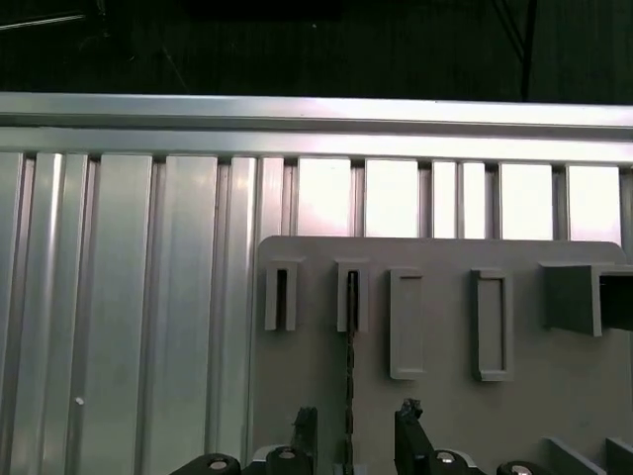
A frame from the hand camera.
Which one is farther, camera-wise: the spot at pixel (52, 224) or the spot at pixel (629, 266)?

The spot at pixel (52, 224).

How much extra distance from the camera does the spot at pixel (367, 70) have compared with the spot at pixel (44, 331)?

789 mm.

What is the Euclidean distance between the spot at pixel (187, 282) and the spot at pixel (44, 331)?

86 mm.

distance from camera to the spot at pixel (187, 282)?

224 mm.

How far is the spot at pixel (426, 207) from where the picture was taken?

230 mm.

